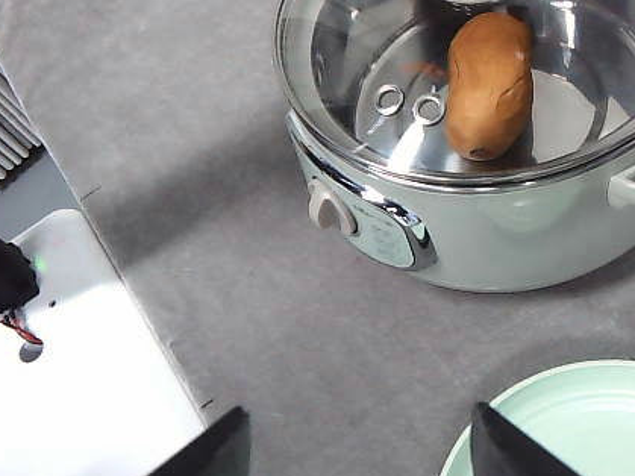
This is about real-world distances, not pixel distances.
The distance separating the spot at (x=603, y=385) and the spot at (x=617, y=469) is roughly 4.5 centimetres.
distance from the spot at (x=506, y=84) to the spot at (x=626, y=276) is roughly 14.2 centimetres
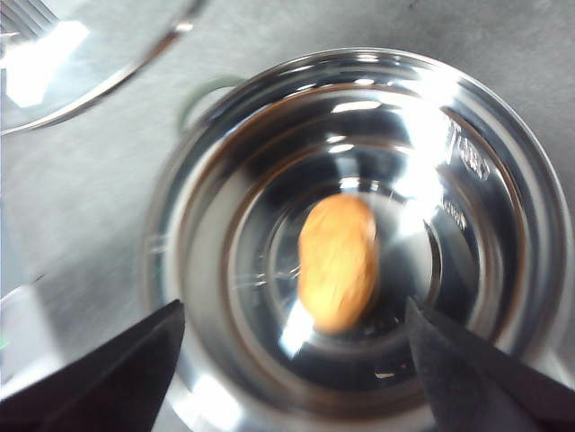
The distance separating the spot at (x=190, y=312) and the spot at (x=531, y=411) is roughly 22.0 centimetres.
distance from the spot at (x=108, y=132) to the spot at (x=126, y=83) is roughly 6.7 centimetres
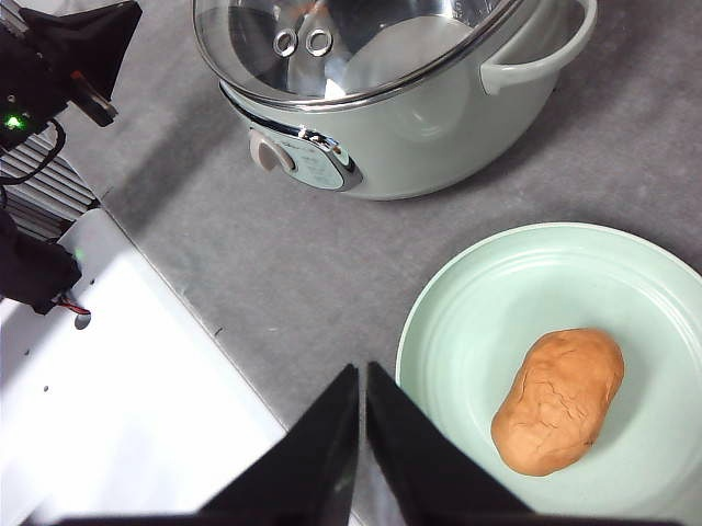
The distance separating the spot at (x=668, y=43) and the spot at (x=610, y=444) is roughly 29.2 centimetres.
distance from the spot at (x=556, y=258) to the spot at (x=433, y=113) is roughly 13.0 centimetres
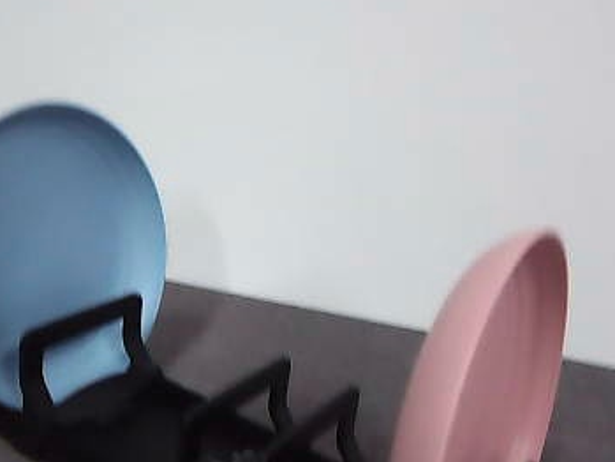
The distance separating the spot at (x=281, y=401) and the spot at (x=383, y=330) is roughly 26.8 centimetres.
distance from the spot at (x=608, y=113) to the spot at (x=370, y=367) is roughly 28.2 centimetres
